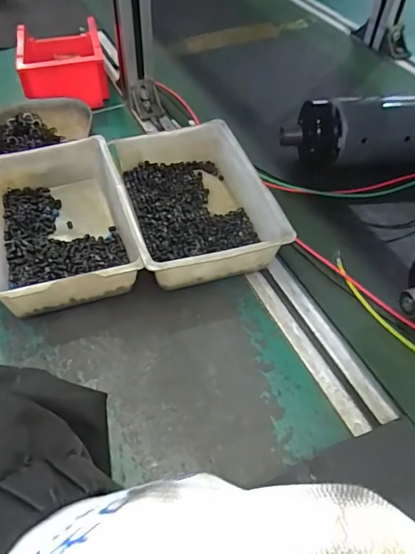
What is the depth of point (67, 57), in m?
0.643
